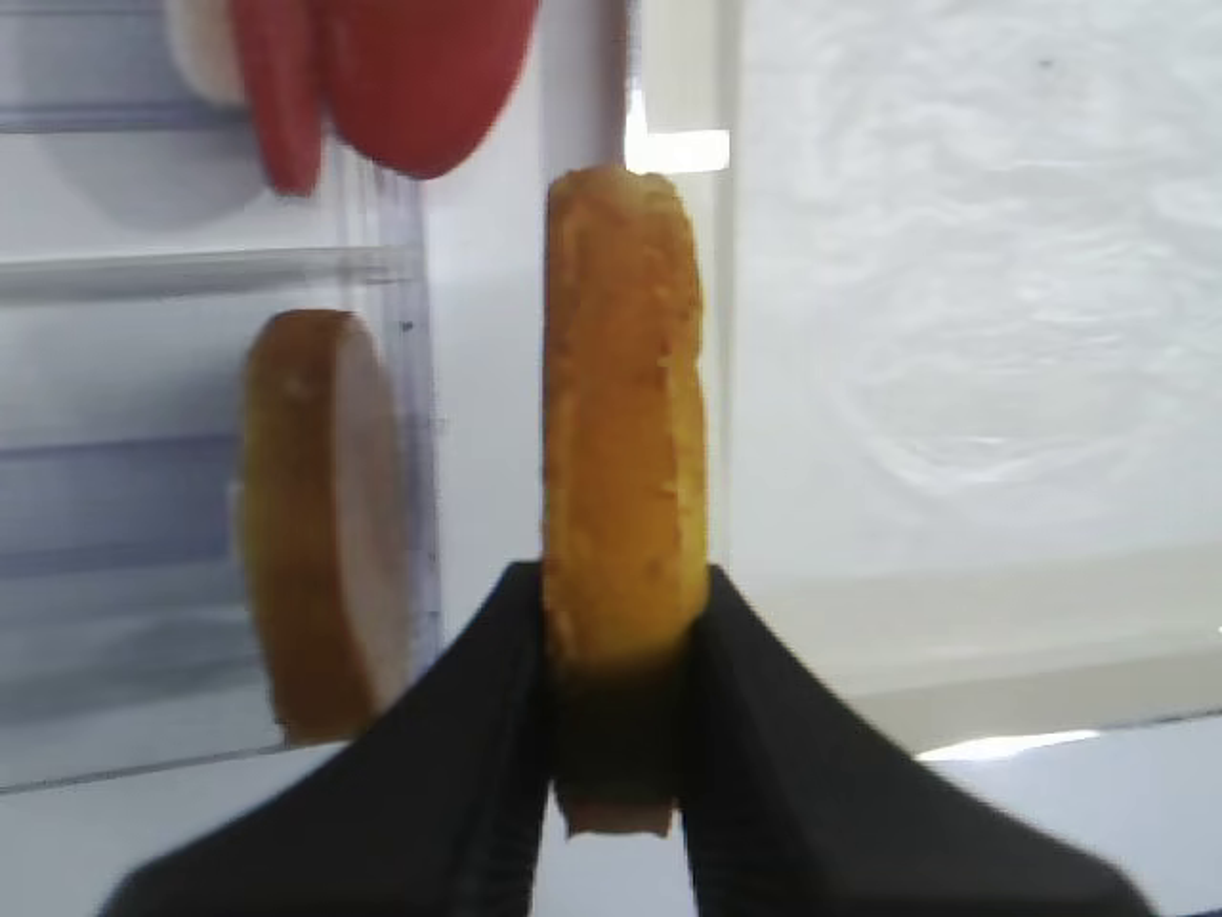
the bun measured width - 0.017 metres
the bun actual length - 0.080 metres
